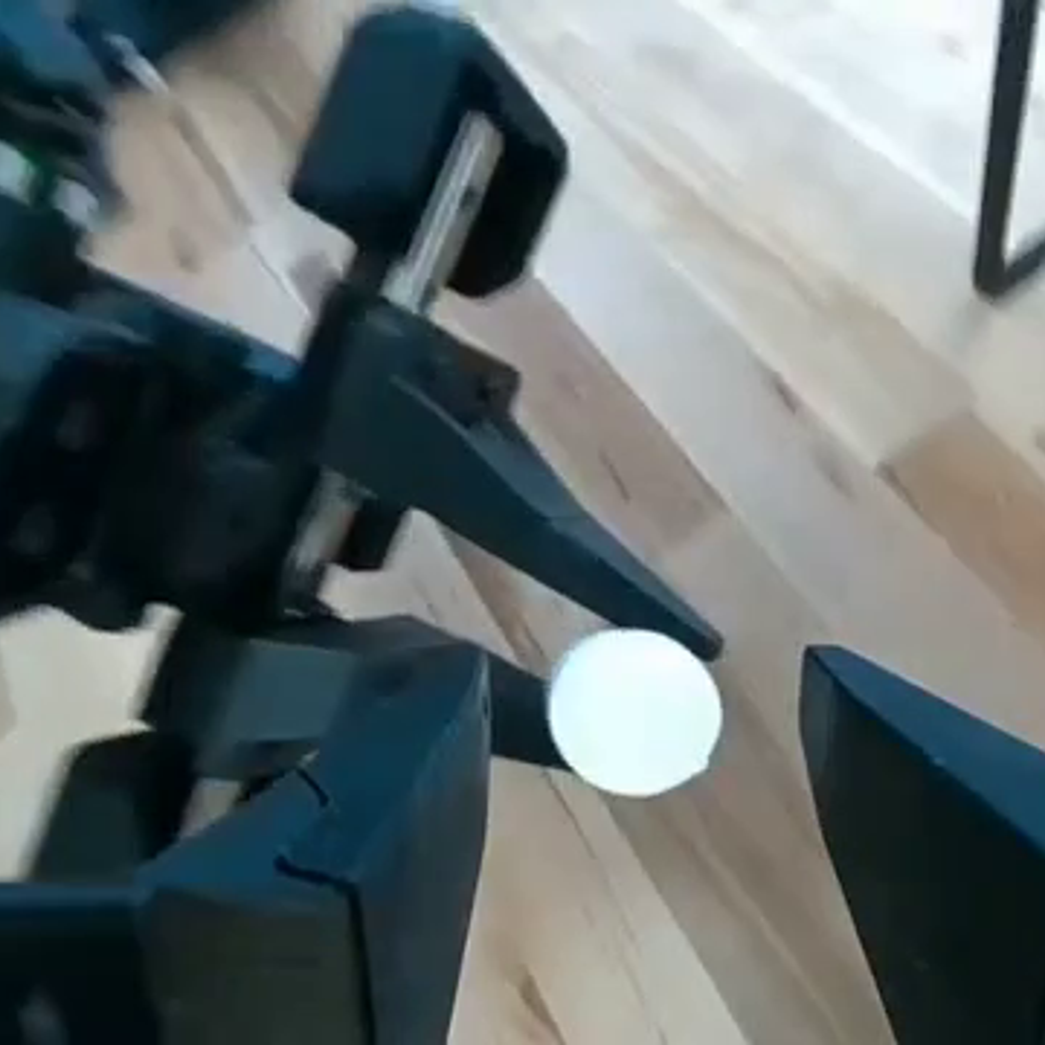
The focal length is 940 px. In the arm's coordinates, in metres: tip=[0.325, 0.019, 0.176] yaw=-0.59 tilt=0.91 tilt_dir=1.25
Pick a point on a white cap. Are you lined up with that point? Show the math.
White cap: pixel (631, 701)
Where the gripper would land if lowered straight down: (817, 892)
Error right in the image ≈ -0.012 m
Error up in the image ≈ 0.009 m
Image right, in the arm's axes = (cos(yaw), sin(yaw)) = (cos(-0.59), sin(-0.59)) = (0.831, -0.556)
Image up, in the arm's axes = (-sin(yaw), cos(yaw)) = (0.556, 0.831)
Move = error right * image right + error up * image up = -0.012 * (0.831, -0.556) + 0.009 * (0.556, 0.831) = (-0.005, 0.014) m
New position = tip + move = (0.325, 0.019) + (-0.005, 0.014) = (0.320, 0.033) m
Distance to move = sqrt((-0.005)^2 + 0.014^2) = 0.015 m
Lined up (within 0.02 m)? 0.015 < 0.02, so yes
